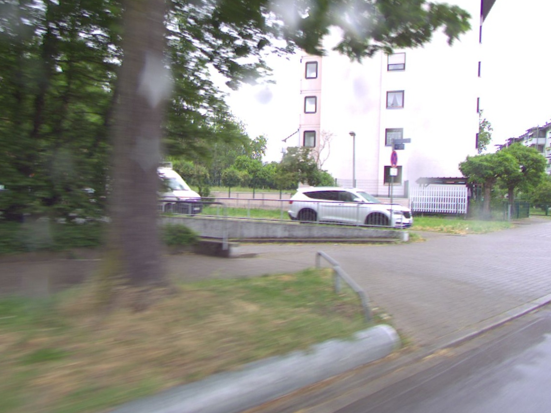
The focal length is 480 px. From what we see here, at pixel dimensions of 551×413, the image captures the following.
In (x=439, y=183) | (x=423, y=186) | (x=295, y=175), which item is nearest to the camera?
(x=295, y=175)

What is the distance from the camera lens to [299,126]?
40559 mm

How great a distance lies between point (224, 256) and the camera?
10901 mm

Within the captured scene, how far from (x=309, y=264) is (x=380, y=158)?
29362mm

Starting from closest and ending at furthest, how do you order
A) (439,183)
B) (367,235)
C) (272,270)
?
1. (272,270)
2. (367,235)
3. (439,183)

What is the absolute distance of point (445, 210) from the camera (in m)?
33.2

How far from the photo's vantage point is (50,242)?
8.62 m

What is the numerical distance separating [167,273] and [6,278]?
2.60m

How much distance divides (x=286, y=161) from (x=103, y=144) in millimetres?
17919

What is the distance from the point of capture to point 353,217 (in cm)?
1936

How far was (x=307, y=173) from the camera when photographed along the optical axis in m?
30.6

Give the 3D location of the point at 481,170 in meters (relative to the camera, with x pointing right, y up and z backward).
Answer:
(12.39, 2.11, -31.81)

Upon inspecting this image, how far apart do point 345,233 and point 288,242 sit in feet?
6.69

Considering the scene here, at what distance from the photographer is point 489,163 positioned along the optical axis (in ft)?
101

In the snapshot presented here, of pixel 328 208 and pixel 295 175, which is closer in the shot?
pixel 328 208

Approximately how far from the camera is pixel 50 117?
9.93m

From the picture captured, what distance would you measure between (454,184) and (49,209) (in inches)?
1128

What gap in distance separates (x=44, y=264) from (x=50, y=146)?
8.34 feet

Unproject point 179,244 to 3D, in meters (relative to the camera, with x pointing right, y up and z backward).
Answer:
(-2.21, -0.84, -10.89)

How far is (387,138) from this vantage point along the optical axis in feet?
125

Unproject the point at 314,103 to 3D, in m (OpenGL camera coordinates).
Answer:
(3.06, 8.10, -40.28)

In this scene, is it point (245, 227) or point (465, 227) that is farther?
point (465, 227)

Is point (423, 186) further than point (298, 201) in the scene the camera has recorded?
Yes
